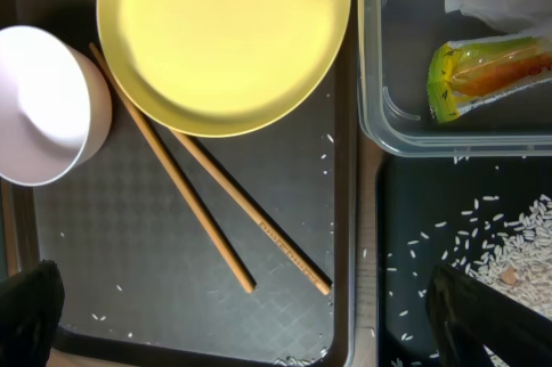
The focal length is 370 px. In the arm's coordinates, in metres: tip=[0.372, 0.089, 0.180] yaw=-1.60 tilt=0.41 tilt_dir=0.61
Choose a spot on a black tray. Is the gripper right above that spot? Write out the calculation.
Black tray: at (132, 243)
Spot straight below the gripper: (304, 183)
Error right in the image ≈ -0.146 m
Error up in the image ≈ -0.061 m
Image right, in the arm's axes = (cos(yaw), sin(yaw)) = (cos(-1.60), sin(-1.60)) = (-0.029, -1.000)
Image up, in the arm's axes = (-sin(yaw), cos(yaw)) = (1.000, -0.029)
Move = error right · image right + error up · image up = -0.146 · (-0.029, -1.000) + (-0.061) · (1.000, -0.029) = (-0.057, 0.148) m
New position = tip + move = (0.372, 0.089) + (-0.057, 0.148) = (0.315, 0.237) m
Distance to move = √((-0.057)² + 0.148²) = 0.159 m
Lined up (within 0.02 m)? 0.159 ≥ 0.02, so no
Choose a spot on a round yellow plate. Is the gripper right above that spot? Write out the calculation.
Round yellow plate: at (221, 25)
Spot straight below the gripper: (304, 183)
Error right in the image ≈ -0.063 m
Error up in the image ≈ 0.116 m
Image right, in the arm's axes = (cos(yaw), sin(yaw)) = (cos(-1.60), sin(-1.60)) = (-0.029, -1.000)
Image up, in the arm's axes = (-sin(yaw), cos(yaw)) = (1.000, -0.029)
Move = error right · image right + error up · image up = -0.063 · (-0.029, -1.000) + 0.116 · (1.000, -0.029) = (0.118, 0.060) m
New position = tip + move = (0.372, 0.089) + (0.118, 0.060) = (0.490, 0.149) m
Distance to move = √(0.118² + 0.060²) = 0.132 m
Lined up (within 0.02 m)? 0.132 ≥ 0.02, so no
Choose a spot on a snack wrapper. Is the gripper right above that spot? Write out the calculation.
Snack wrapper: at (485, 68)
Spot straight below the gripper: (304, 183)
Error right in the image ≈ 0.107 m
Error up in the image ≈ 0.077 m
Image right, in the arm's axes = (cos(yaw), sin(yaw)) = (cos(-1.60), sin(-1.60)) = (-0.029, -1.000)
Image up, in the arm's axes = (-sin(yaw), cos(yaw)) = (1.000, -0.029)
Move = error right · image right + error up · image up = 0.107 · (-0.029, -1.000) + 0.077 · (1.000, -0.029) = (0.074, -0.109) m
New position = tip + move = (0.372, 0.089) + (0.074, -0.109) = (0.446, -0.020) m
Distance to move = √(0.074² + (-0.109)²) = 0.132 m
Lined up (within 0.02 m)? 0.132 ≥ 0.02, so no
